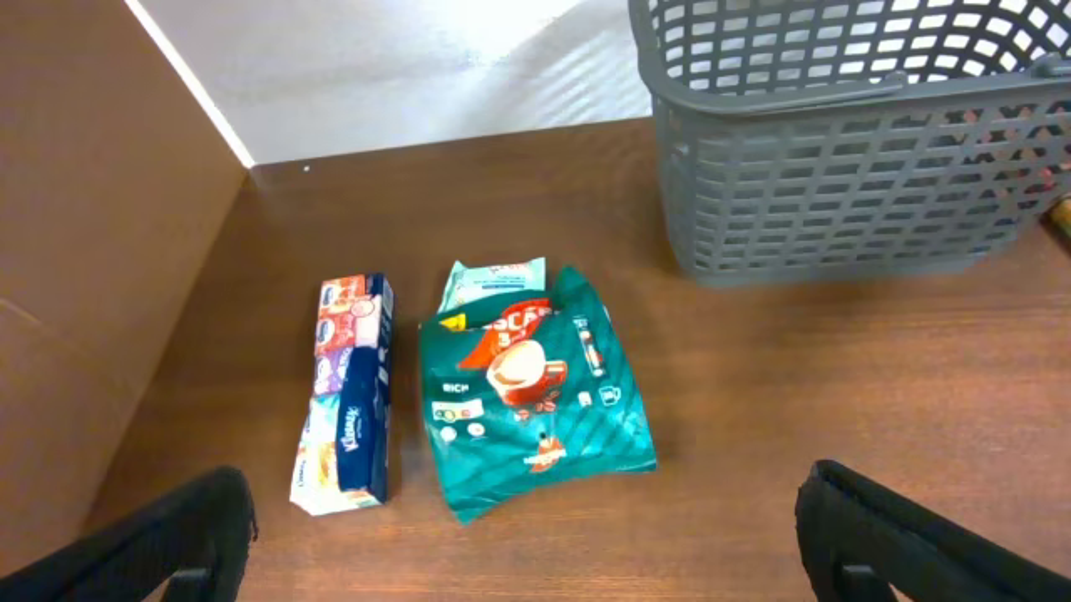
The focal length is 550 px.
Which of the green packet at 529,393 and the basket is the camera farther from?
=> the green packet
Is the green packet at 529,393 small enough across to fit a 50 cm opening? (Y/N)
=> Y
